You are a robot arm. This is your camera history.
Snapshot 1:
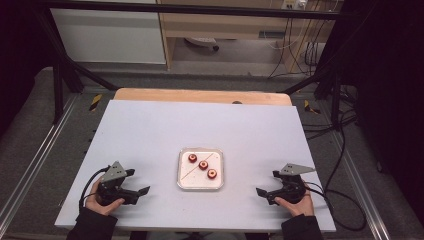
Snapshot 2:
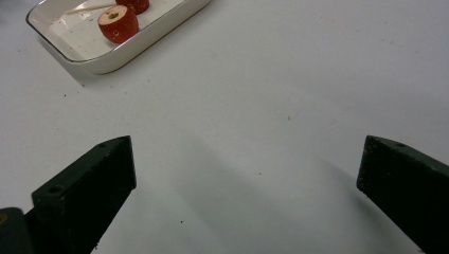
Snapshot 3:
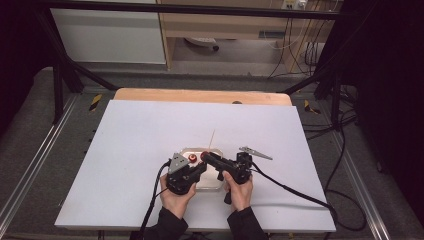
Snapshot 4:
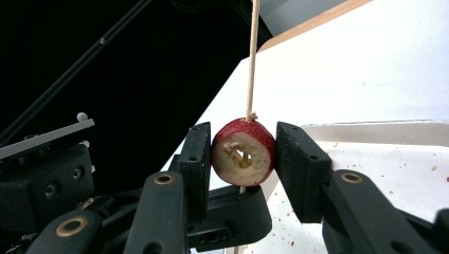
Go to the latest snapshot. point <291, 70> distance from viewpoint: 36.8 cm
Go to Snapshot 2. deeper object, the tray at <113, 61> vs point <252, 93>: The tray at <113, 61>
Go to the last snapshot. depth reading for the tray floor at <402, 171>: 15.0 cm
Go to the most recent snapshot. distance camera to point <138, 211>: 5.6 cm
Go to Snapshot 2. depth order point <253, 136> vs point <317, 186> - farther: Point <253, 136>
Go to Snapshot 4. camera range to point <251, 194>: 10.6 cm
